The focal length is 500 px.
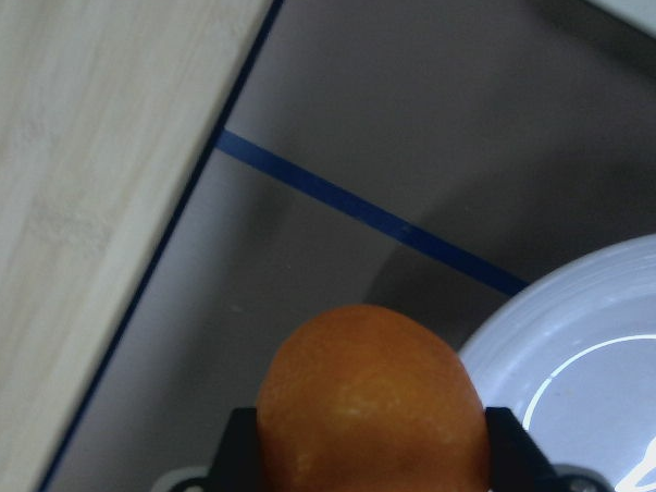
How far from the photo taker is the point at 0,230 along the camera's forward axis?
0.235 m

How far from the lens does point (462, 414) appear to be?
0.443ft

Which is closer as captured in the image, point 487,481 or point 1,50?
point 487,481

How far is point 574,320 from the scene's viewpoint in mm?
218

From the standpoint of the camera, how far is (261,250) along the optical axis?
24.2 cm

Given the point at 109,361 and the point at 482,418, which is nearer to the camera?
the point at 482,418

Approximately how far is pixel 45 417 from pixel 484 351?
0.737ft

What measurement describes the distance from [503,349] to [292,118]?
13.7 cm

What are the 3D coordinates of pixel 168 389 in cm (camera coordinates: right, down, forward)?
(-8.4, 7.5, 26.4)

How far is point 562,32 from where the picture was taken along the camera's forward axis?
0.212 metres

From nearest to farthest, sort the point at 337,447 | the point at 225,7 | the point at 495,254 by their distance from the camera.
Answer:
1. the point at 337,447
2. the point at 225,7
3. the point at 495,254

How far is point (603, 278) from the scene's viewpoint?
0.206 meters

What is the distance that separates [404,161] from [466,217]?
0.039m

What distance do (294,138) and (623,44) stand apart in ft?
0.477

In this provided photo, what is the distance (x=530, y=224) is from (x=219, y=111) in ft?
0.493

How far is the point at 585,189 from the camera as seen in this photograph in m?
0.229

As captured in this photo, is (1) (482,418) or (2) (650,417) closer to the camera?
(1) (482,418)

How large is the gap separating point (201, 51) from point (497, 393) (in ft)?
0.655

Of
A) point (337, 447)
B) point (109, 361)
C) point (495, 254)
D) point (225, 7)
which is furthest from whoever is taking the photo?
point (109, 361)

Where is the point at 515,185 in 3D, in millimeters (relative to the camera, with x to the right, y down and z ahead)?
(85, -27, 230)

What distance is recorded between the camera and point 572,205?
9.09 inches

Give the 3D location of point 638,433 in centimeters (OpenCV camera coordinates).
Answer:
(15.7, 9.5, 25.4)

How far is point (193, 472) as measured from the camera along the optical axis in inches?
10.76
